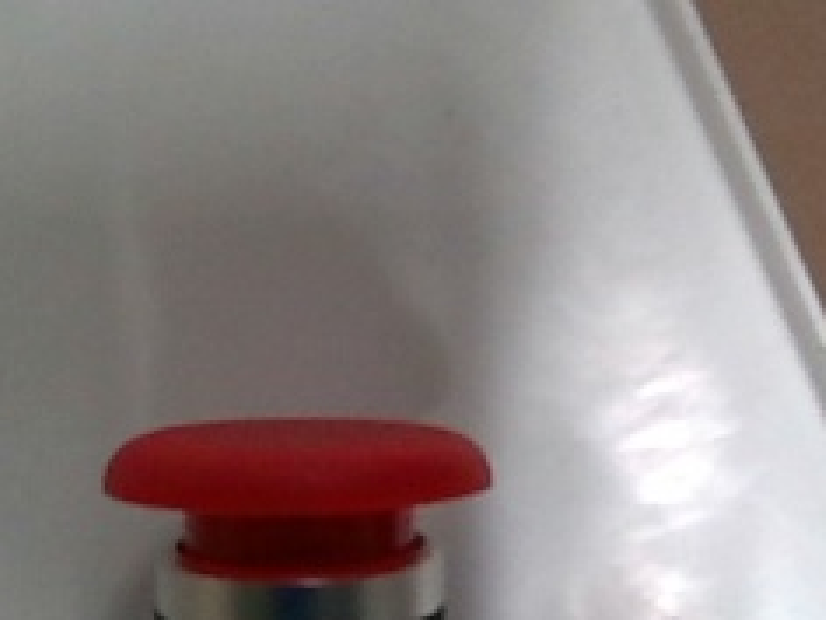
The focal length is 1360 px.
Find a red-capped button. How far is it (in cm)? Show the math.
Location: (316, 499)
Edges: (120, 497), (453, 497)
Apparent span = 453 - 120 = 333 px
Physical span ~ 3.3 cm
Distance = focal length * physical span / apparent span = 1360 * 3.3 / 333 = 13.5 cm
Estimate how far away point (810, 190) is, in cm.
17.1
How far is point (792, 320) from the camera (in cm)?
17.1
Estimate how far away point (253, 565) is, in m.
0.138
